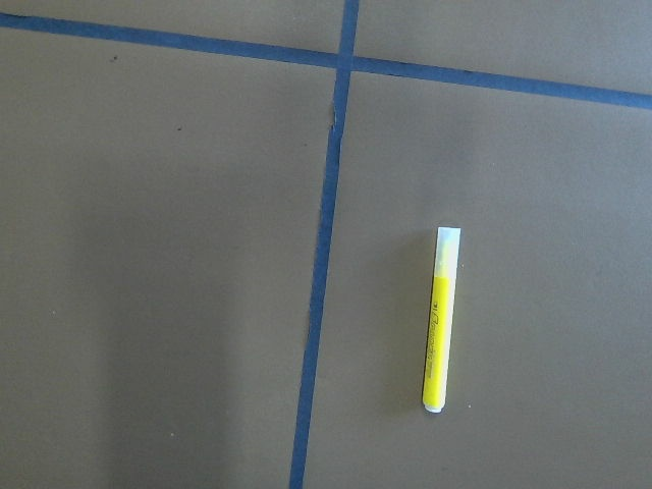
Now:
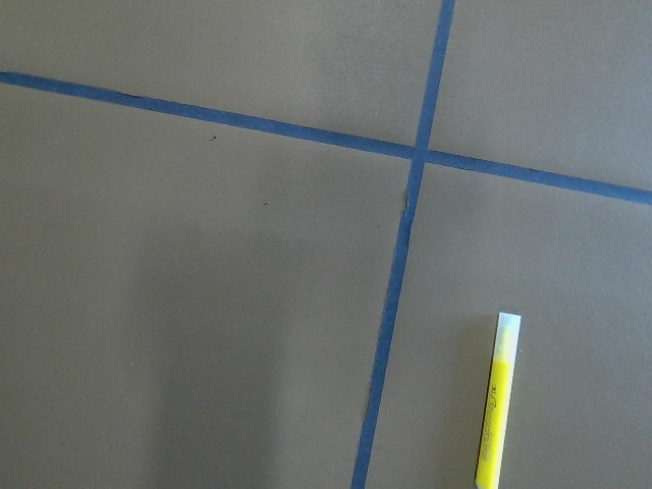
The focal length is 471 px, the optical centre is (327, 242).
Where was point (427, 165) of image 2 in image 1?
[353, 74]
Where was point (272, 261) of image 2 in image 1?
[193, 191]
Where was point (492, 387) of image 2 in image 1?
[434, 304]
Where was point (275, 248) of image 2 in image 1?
[195, 176]
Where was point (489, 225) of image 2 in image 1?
[424, 135]
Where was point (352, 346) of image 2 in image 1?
[288, 275]
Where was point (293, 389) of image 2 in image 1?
[229, 323]
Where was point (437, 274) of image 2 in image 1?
[371, 192]
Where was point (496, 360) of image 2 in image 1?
[437, 276]
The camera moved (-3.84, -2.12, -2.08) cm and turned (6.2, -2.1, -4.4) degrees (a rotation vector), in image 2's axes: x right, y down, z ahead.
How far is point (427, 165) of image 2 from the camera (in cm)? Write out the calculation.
Same point in image 1: (353, 74)
Lens distortion: small
Corrected for the turn = (353, 74) rotated by (-6.2, 2.1, 4.4) degrees = (380, 132)
Parallax in x = 380 - 427 = -47 px
Pixels from centre = 380 - 327 = 53 px
Depth = (focal length · move right - pixels from centre · move ahead) / parallax = (471 · (-3.84) - 53 · (-2.08)) / (-47) = (-1808.64 - (-110.24)) / (-47) = -1698.4 / (-47) = 36.1 cm
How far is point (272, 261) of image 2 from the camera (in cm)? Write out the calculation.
Same point in image 1: (193, 191)
Lens distortion: small
Corrected for the turn = (193, 191) rotated by (-6.2, 2.1, 4.4) degrees = (215, 233)
Parallax in x = 215 - 272 = -57 px
Pixels from centre = 215 - 327 = -112 px
Depth = (focal length · move right - pixels from centre · move ahead) / parallax = (471 · (-3.84) - (-112) · (-2.08)) / (-57) = (-1808.64 - 232.96) / (-57) = -2041.6 / (-57) = 35.8 cm
